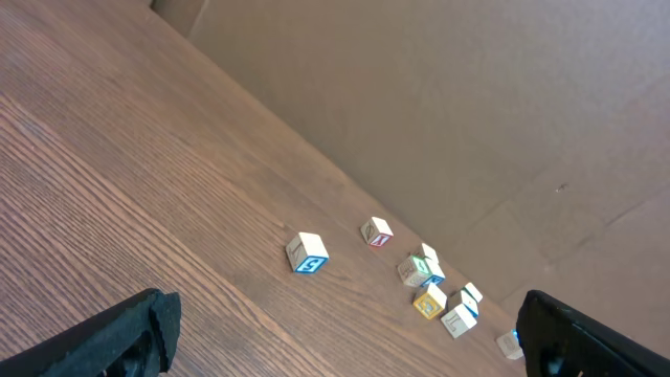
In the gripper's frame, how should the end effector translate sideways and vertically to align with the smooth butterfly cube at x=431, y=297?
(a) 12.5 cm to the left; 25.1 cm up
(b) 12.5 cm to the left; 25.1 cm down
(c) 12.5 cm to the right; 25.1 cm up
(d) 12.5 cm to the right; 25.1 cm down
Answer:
(d)
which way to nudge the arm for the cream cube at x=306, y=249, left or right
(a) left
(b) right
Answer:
(a)
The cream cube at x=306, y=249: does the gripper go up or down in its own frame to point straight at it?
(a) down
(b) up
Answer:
(a)
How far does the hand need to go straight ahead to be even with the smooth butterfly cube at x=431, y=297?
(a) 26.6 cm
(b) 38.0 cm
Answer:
(a)
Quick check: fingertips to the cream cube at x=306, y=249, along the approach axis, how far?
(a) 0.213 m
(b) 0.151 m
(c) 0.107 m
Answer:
(a)
